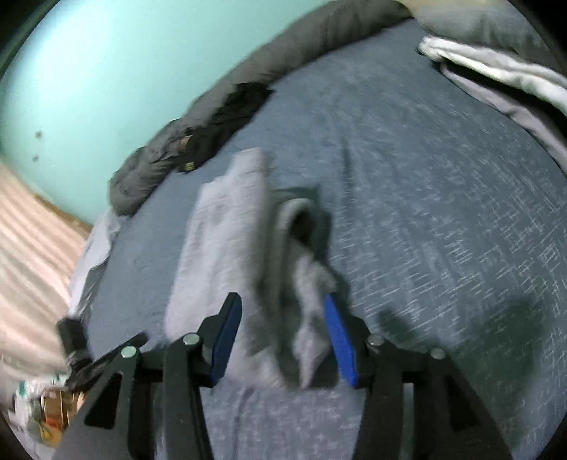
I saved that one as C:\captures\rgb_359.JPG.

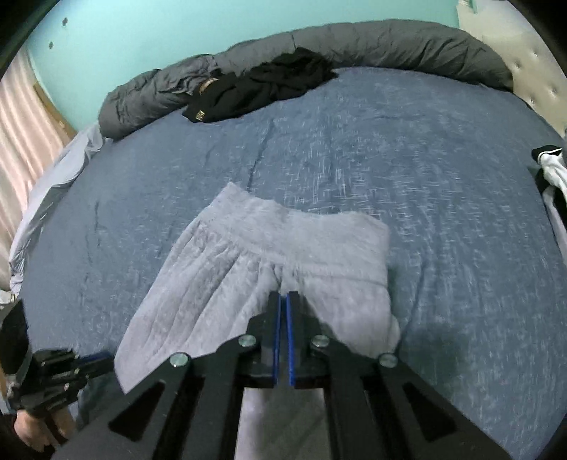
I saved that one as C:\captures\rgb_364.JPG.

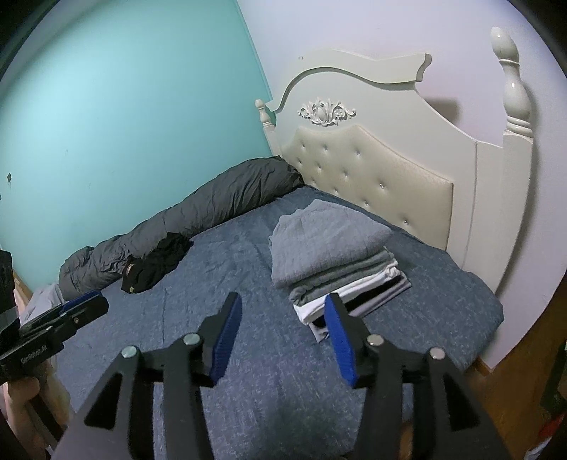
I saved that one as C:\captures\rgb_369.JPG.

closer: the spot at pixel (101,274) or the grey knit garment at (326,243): grey knit garment at (326,243)
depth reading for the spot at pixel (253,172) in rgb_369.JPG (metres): 1.157
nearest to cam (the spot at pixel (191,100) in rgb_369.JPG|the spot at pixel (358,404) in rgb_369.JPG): spot at pixel (358,404) in rgb_369.JPG
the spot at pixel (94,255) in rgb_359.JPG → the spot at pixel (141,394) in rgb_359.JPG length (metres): 1.491
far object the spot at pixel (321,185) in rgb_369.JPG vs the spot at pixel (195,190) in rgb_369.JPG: spot at pixel (195,190) in rgb_369.JPG
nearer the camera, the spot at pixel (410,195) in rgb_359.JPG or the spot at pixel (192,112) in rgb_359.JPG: spot at pixel (410,195) in rgb_359.JPG
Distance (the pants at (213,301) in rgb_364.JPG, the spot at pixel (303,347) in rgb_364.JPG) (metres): 0.085
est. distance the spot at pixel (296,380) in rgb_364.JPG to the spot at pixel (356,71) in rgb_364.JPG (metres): 0.725
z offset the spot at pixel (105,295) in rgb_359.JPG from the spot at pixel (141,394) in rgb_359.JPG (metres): 0.664
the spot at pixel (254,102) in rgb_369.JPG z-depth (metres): 1.285
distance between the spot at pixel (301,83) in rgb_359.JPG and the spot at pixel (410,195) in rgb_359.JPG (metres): 0.594
